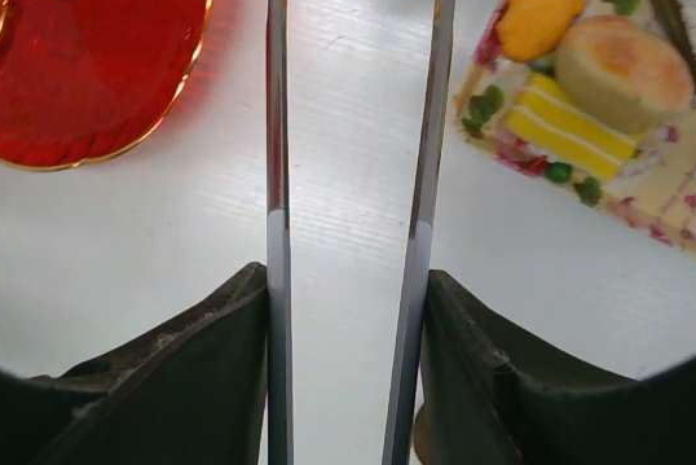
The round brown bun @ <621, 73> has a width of 0.045 m.
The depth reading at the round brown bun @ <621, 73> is 0.228 m.
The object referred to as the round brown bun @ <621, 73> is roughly 0.066 m long.
